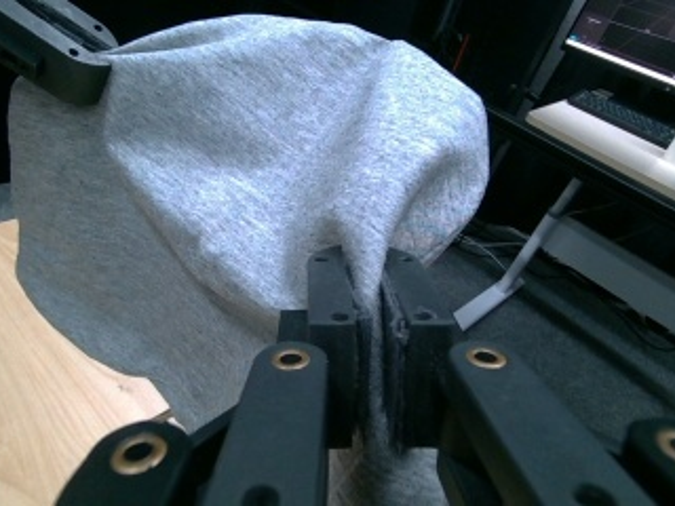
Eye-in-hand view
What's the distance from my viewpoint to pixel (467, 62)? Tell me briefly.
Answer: About 173.9 cm.
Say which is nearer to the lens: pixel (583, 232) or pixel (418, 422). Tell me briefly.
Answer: Pixel (418, 422) is nearer the lens.
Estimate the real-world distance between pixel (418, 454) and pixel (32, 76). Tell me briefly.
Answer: That's roughly 17.4 cm.
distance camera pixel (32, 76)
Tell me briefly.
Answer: I'd say 15.8 cm.
